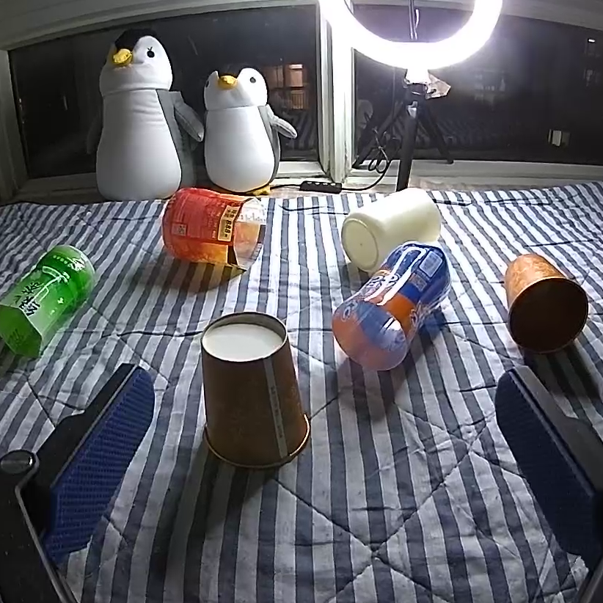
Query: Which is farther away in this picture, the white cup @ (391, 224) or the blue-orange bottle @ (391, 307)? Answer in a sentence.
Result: The white cup is more distant.
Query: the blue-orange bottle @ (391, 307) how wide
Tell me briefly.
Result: Around 2.2 inches, I'd say.
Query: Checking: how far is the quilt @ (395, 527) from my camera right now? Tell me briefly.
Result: Somewhere near 8.7 inches.
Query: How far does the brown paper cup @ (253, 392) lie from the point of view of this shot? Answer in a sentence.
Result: Its depth is about 9.7 inches.
